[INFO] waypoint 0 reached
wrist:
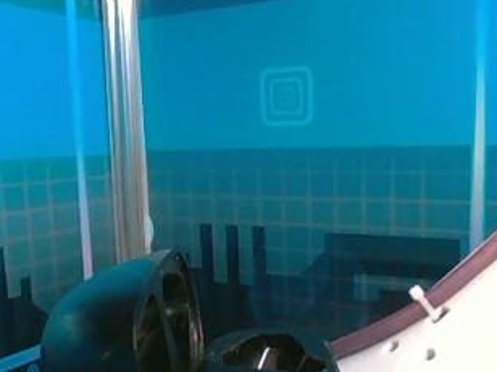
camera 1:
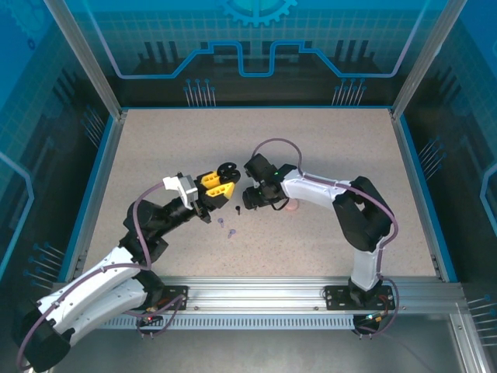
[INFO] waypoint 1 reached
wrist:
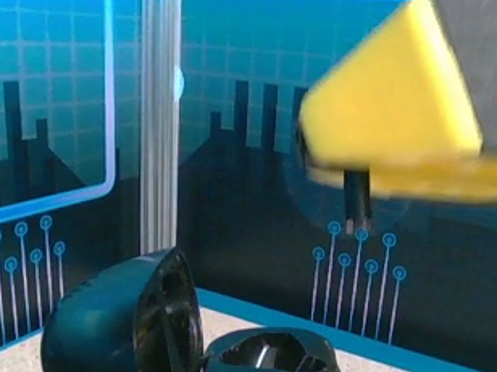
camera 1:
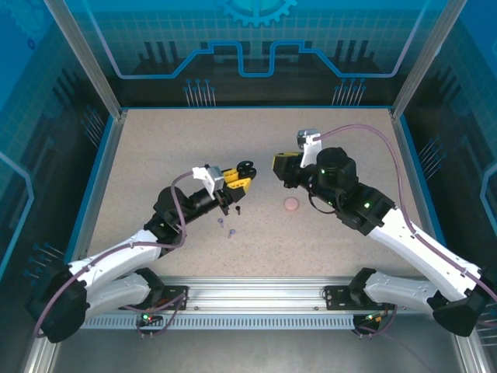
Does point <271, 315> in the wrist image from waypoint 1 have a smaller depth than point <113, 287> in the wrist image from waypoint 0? No
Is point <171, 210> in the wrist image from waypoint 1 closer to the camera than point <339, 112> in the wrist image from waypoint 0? No
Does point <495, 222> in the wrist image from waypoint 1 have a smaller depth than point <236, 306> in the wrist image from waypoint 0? Yes
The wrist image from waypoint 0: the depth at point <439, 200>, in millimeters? 739 mm
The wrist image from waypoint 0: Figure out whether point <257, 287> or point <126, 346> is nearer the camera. Point <126, 346>
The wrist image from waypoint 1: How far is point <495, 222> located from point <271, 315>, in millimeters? 320 mm
